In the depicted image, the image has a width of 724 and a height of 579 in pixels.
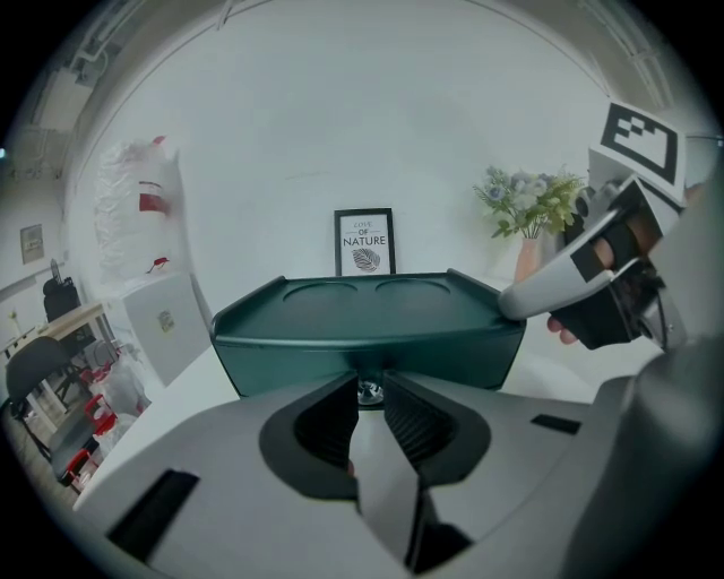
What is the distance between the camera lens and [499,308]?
0.12 meters

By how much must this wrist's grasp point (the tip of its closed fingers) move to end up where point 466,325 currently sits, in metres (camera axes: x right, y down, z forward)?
(0.069, -0.025, 0.006)

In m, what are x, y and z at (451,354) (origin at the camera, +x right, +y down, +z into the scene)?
(0.064, 0.049, 0.113)

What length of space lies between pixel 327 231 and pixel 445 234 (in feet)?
1.08

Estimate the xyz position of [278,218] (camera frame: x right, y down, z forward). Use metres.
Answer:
(-0.240, -0.194, 0.432)

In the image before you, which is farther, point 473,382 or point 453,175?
point 453,175

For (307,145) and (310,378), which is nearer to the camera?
(310,378)

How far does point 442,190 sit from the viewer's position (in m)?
0.41

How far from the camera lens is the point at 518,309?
0.09m

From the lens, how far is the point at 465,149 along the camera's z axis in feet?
1.21

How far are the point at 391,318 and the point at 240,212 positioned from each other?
547 millimetres

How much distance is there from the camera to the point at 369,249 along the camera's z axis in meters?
0.42

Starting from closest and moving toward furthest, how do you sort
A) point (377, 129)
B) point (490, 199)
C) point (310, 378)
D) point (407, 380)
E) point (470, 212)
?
point (407, 380) < point (310, 378) < point (490, 199) < point (377, 129) < point (470, 212)

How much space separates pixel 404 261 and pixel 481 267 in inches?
9.98

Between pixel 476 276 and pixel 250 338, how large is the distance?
1.900 feet

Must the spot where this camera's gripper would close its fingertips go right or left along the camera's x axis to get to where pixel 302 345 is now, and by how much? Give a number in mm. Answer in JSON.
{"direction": "left", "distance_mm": 47}

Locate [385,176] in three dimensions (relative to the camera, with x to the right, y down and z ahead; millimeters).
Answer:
(55, -293, 403)

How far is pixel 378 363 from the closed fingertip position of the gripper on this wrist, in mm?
8

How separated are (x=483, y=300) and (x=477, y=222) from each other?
0.42m

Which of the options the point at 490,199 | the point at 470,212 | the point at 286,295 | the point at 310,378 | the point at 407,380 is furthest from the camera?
the point at 470,212

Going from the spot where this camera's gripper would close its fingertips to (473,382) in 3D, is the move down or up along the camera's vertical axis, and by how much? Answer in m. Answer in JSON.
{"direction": "down", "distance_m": 0.031}

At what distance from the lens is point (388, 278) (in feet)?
0.72

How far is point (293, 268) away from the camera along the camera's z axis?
0.47 meters

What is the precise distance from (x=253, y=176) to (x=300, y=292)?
0.46 metres

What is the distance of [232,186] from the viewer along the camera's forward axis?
0.40 meters

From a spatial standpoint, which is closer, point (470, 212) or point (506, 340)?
point (506, 340)

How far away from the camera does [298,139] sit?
1.197 ft
